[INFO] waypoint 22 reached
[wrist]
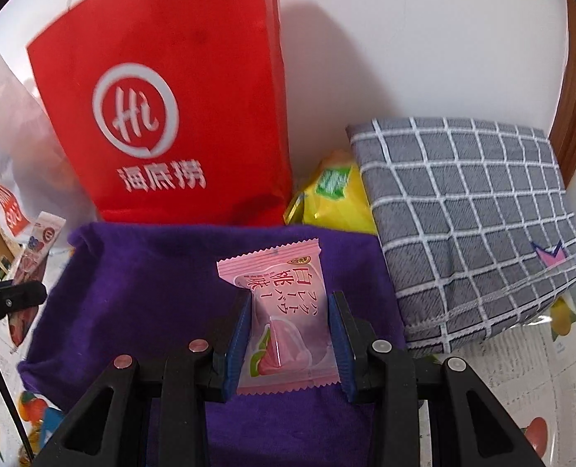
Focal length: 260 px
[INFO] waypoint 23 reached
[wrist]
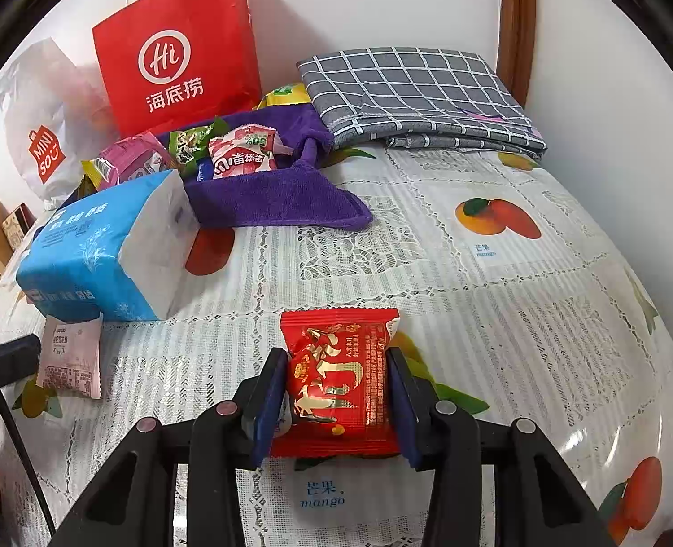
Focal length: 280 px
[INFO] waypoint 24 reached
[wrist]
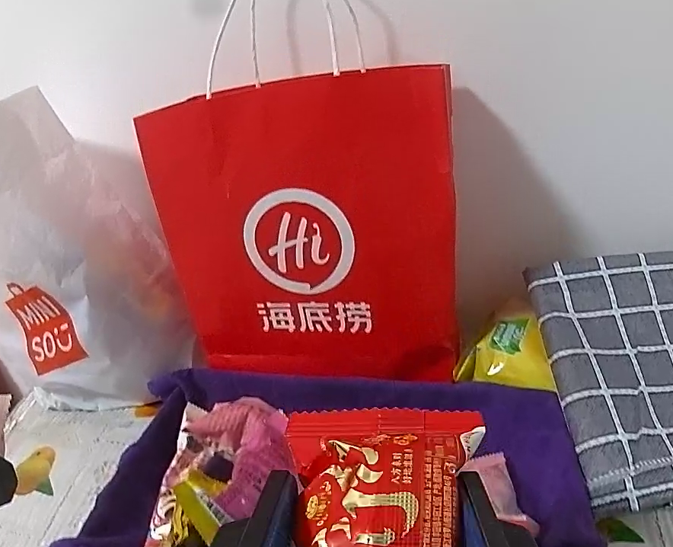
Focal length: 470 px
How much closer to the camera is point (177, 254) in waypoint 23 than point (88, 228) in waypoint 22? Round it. 8 centimetres
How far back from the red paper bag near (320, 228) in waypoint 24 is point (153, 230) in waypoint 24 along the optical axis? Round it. 13 centimetres
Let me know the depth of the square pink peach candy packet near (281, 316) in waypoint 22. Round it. 11 centimetres
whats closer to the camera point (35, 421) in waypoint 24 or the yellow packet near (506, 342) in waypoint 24 the yellow packet near (506, 342) in waypoint 24
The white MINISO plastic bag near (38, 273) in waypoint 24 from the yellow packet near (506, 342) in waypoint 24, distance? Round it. 41 centimetres
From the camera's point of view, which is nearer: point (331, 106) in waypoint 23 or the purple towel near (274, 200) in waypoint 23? the purple towel near (274, 200) in waypoint 23
